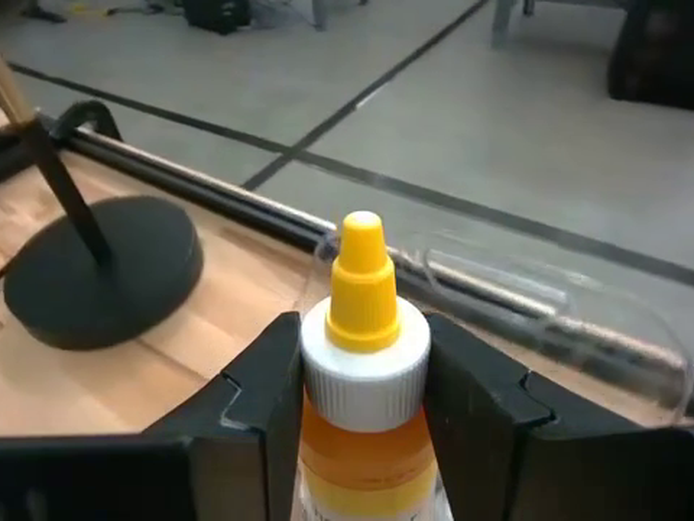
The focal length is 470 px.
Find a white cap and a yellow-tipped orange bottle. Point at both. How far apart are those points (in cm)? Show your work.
White cap: at (366, 385), depth ~ 8.5 cm
Yellow-tipped orange bottle: at (366, 447), depth ~ 9.3 cm
Offset in the image plane ~ 1.5 cm
Depth offset = 9.3 - 8.5 = 0.8 cm
Total distance = sqrt(offset in the image plane**2 + depth offset**2) = sqrt(1.5**2 + 0.8**2) = 1.7 cm
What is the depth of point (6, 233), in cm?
44.9
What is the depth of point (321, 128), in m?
2.219
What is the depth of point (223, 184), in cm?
46.2
